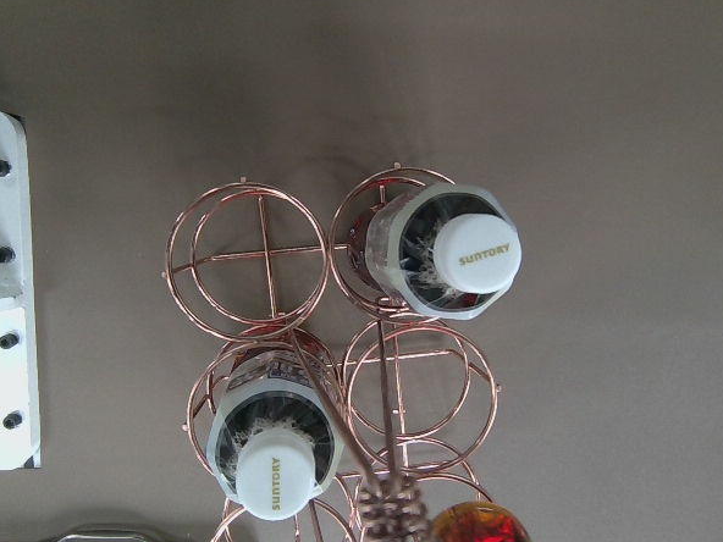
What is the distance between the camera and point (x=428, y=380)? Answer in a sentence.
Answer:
In camera coordinates, point (x=428, y=380) has a depth of 440 mm.
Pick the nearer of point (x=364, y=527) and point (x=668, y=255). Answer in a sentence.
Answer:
Of point (x=364, y=527) and point (x=668, y=255), nearest the camera position is point (x=364, y=527).
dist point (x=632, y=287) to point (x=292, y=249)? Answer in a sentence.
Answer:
The distance from point (x=632, y=287) to point (x=292, y=249) is 263 mm.
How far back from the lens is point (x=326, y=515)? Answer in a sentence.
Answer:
The depth of point (x=326, y=515) is 450 mm.
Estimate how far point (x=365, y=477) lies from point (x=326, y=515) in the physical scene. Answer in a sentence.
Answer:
Measured point to point, point (x=326, y=515) and point (x=365, y=477) are 335 mm apart.
